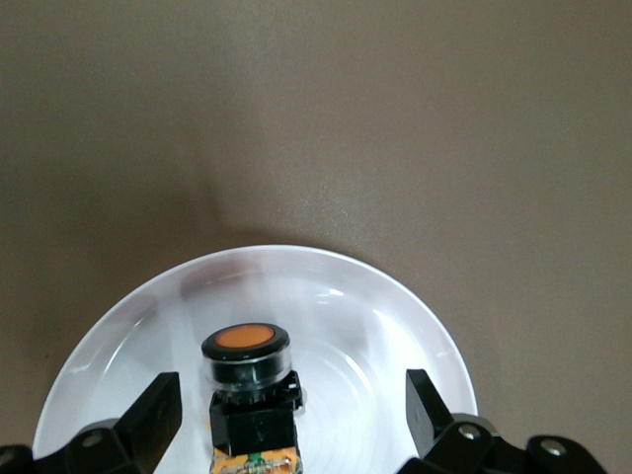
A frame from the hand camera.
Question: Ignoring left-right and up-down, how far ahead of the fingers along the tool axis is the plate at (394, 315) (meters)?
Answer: Estimated 0.009 m.

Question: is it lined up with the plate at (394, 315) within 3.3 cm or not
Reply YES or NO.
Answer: NO.

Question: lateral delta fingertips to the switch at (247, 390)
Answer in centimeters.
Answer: Roughly 1.6 cm left.

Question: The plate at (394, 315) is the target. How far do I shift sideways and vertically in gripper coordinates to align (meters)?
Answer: You'd move 0.045 m right and 0.024 m up.

